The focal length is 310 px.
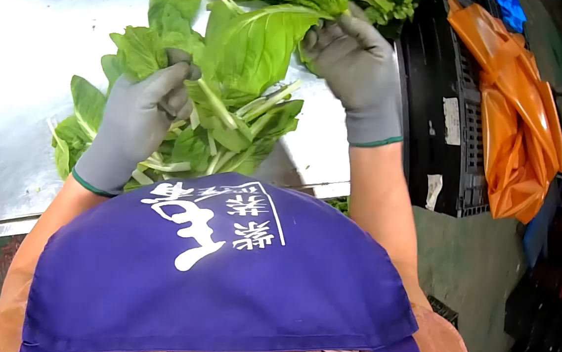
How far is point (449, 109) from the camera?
0.447m

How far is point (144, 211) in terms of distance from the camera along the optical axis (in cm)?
21.7

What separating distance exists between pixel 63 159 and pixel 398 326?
1.556 feet

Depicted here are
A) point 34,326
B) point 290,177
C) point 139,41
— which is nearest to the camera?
point 34,326

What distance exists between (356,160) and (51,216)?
1.157ft

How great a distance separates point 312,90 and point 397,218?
0.266 meters

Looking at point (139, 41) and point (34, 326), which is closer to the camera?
point (34, 326)

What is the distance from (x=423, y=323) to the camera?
20.3cm

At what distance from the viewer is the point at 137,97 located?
260 mm

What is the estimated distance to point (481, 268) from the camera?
7.561 ft

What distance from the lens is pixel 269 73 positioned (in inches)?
8.95

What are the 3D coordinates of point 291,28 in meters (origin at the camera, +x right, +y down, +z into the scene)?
(0.014, -0.125, 0.239)

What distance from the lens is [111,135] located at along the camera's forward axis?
0.265 meters

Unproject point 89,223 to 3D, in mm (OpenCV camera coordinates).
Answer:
(-145, 34, 198)

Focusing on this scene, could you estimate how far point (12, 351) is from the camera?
0.310 feet

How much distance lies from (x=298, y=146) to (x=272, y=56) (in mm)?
280

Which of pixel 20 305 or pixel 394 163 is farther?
pixel 394 163

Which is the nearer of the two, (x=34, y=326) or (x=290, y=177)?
(x=34, y=326)

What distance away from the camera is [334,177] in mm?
534

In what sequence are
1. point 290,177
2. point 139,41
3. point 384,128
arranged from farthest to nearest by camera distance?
1. point 290,177
2. point 384,128
3. point 139,41

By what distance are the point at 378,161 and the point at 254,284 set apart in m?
0.218

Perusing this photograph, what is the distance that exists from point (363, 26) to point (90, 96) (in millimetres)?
365

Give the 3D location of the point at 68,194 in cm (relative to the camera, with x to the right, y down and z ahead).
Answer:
(-21.8, 1.4, 26.1)
